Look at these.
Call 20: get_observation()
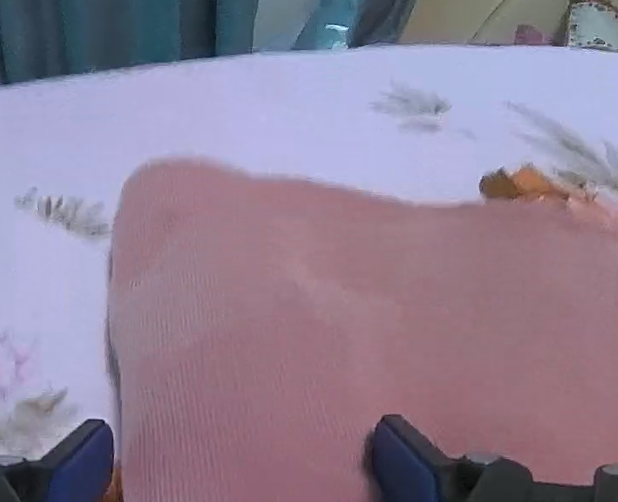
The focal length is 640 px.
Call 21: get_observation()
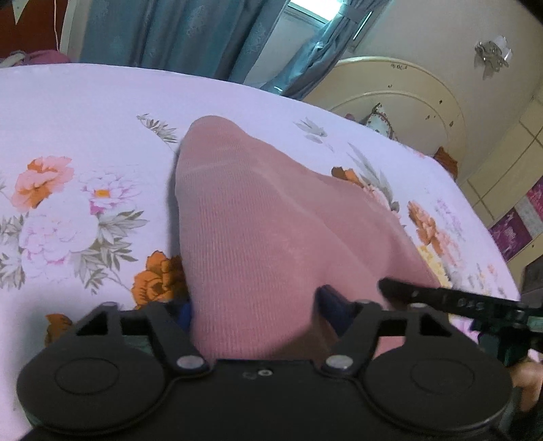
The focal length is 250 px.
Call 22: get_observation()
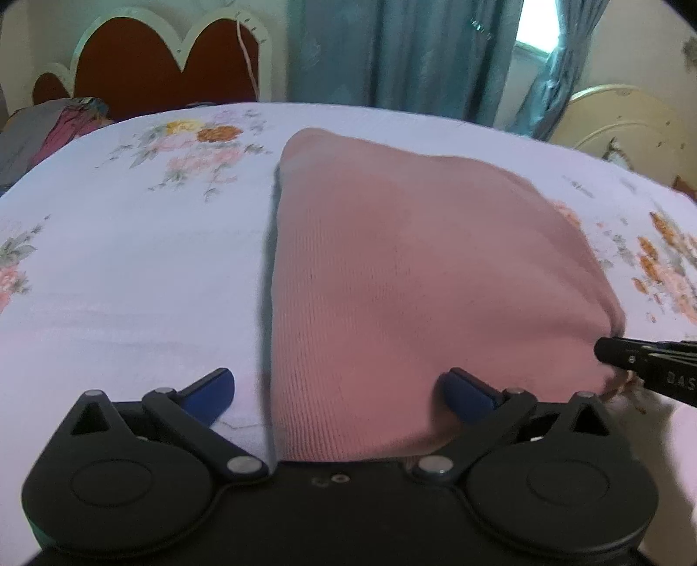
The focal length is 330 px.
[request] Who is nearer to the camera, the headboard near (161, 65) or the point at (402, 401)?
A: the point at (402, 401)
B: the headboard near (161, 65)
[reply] A
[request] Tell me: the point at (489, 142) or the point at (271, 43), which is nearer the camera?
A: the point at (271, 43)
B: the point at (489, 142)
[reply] B
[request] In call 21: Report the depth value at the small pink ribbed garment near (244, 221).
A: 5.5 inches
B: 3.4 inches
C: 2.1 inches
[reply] A
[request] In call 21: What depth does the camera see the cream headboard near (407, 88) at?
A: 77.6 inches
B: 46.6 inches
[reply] B
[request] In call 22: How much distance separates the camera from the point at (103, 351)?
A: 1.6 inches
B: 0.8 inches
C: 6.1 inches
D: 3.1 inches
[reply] C
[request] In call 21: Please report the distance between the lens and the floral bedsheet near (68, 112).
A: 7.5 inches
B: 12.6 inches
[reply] A
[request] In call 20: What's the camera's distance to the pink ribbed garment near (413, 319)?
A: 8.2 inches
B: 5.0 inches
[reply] A
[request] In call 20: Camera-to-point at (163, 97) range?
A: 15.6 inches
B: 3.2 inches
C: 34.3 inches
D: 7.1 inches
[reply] A
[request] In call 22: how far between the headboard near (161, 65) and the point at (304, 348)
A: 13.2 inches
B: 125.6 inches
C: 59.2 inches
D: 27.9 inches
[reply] C
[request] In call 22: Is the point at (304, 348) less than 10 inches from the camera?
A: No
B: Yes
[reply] B
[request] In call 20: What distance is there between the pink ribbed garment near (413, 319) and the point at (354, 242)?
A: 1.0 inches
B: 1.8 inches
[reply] B
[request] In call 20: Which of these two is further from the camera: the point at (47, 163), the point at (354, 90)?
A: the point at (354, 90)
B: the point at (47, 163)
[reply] A
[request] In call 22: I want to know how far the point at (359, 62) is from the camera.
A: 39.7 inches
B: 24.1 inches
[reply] A
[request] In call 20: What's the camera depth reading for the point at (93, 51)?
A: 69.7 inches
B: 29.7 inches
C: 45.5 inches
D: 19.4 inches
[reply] C
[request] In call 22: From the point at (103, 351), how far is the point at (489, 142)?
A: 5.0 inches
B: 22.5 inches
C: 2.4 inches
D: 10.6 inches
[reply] B
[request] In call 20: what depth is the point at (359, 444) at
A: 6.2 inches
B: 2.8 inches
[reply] A
